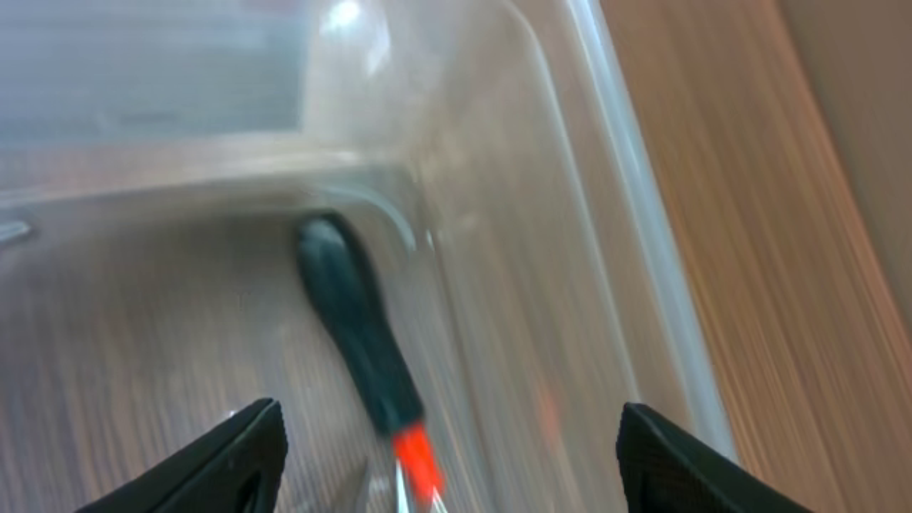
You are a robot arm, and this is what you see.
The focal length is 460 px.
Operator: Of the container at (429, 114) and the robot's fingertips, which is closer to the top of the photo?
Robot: the container at (429, 114)
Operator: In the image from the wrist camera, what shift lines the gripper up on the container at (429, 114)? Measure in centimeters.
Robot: left 1.0 centimeters and up 4.5 centimeters
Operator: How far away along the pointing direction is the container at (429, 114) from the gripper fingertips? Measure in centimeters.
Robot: around 12.4 centimeters
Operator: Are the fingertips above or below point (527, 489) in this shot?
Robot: above
